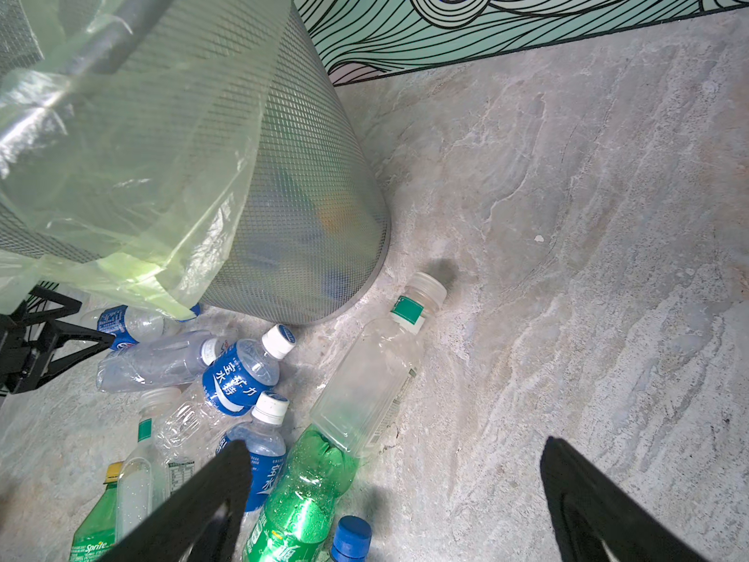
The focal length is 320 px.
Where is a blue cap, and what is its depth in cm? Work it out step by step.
Position in the image: (351, 539)
Edge pixels: (333, 536), (369, 543)
Apparent size = √((369 − 333)² + (543 − 536)²) = 37 px
Real size ≈ 2.9 cm
Depth = focal length × real size / apparent size = 320 × 2.9 / 37 = 25.1 cm
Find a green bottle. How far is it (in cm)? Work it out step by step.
Position in the image: (292, 528)
Edge pixels: (273, 490), (333, 519)
Apparent size = √((333 − 273)² + (519 − 490)²) = 67 px
Real size ≈ 5.6 cm
Depth = focal length × real size / apparent size = 320 × 5.6 / 67 = 26.7 cm
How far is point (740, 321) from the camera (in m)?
0.251
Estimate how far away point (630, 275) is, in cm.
28.7
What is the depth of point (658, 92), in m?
0.335
